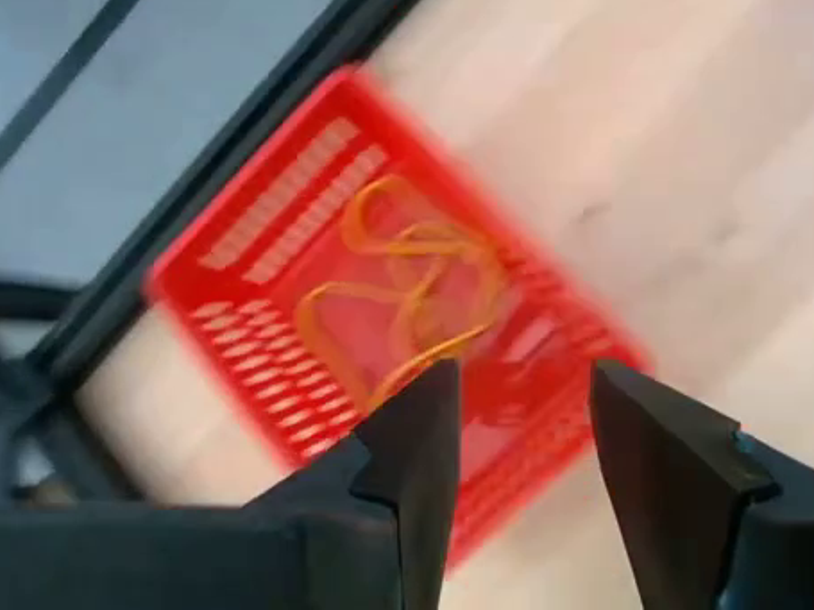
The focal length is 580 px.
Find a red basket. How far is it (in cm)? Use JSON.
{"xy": [347, 263], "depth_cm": 25.5}
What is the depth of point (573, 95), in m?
0.241
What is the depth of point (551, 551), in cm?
22.6
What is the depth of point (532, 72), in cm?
24.5
